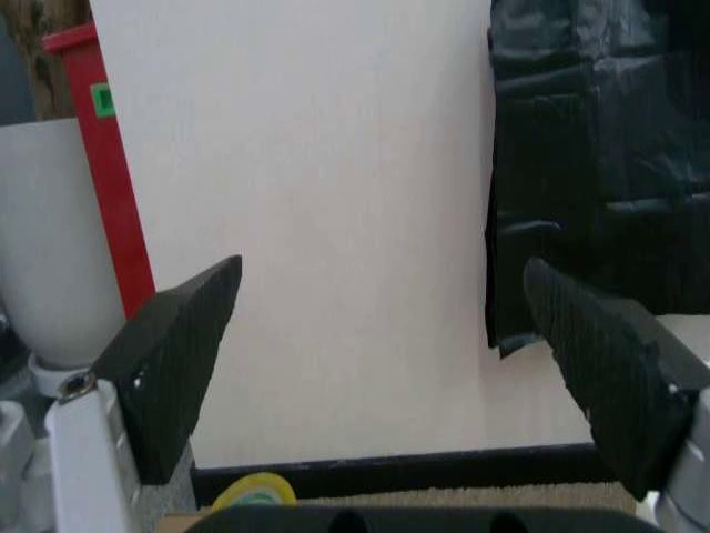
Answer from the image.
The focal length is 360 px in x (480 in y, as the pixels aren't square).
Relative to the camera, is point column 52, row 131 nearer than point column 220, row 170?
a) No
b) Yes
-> a)
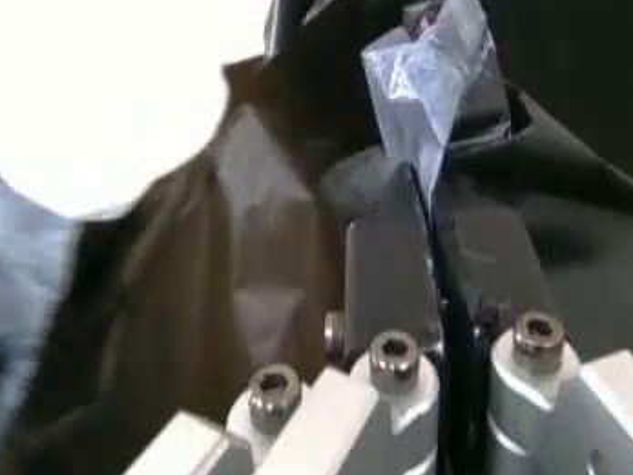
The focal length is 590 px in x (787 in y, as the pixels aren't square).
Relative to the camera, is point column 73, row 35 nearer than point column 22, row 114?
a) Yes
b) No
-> a)
